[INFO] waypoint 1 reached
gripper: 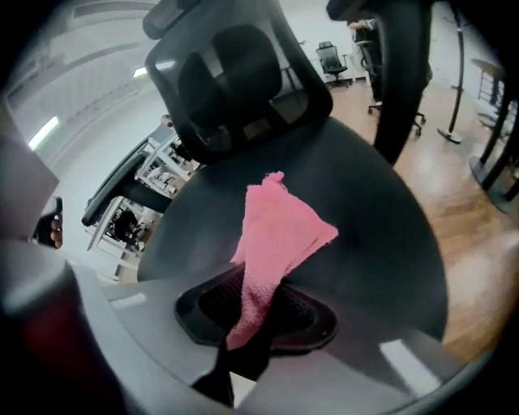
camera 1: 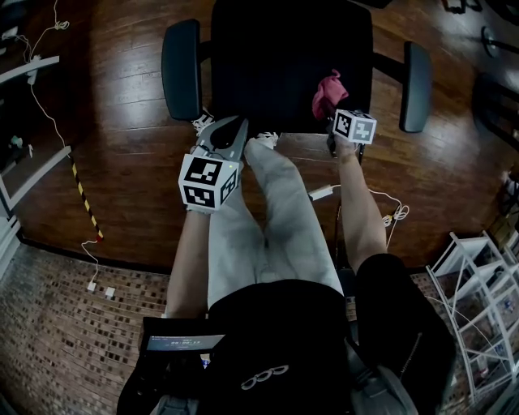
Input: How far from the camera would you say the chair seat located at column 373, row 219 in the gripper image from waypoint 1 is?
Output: It's roughly 2.8 in from the lens.
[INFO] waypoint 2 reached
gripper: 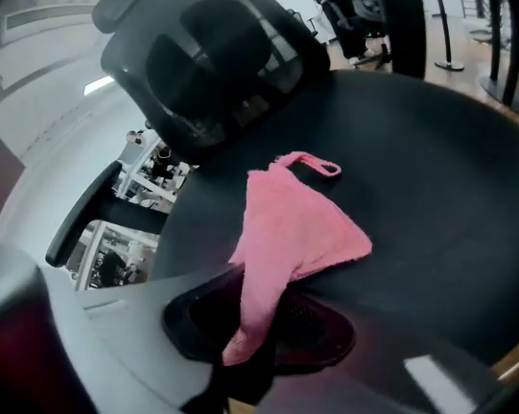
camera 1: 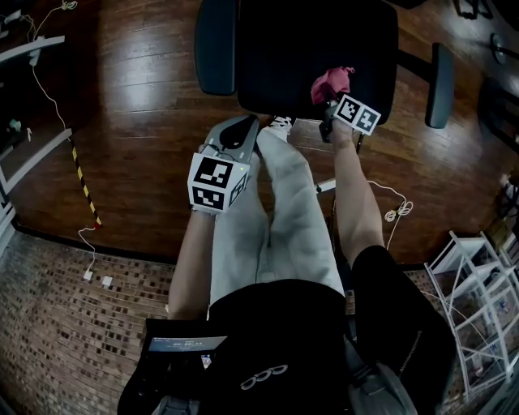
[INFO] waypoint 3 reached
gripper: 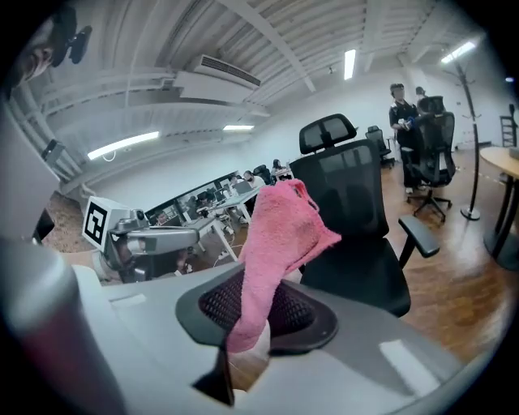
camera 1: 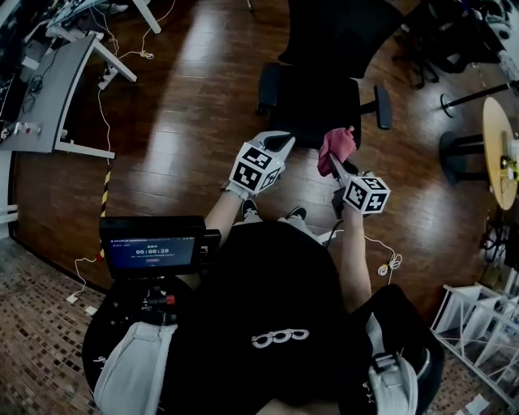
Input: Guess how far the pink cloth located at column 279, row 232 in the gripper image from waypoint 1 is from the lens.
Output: Around 3.4 in.
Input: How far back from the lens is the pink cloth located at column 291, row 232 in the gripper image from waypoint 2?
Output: About 3.3 in.
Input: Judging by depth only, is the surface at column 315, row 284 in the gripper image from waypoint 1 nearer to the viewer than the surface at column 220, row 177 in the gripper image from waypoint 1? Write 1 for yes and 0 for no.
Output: 1
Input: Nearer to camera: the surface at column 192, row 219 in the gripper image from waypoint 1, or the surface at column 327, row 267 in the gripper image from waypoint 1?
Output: the surface at column 327, row 267 in the gripper image from waypoint 1
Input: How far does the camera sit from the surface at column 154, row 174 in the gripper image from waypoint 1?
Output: About 85.5 in from the camera.
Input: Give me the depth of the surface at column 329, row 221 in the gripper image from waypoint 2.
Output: The camera is 3.5 in from the surface at column 329, row 221 in the gripper image from waypoint 2.
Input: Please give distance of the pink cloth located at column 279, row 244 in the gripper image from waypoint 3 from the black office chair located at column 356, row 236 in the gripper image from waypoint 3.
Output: Around 29.0 in, point to point.
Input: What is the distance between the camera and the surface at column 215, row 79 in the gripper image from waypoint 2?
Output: That's 9.6 in.
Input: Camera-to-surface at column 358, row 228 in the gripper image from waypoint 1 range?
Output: I'd say 2.9 in.
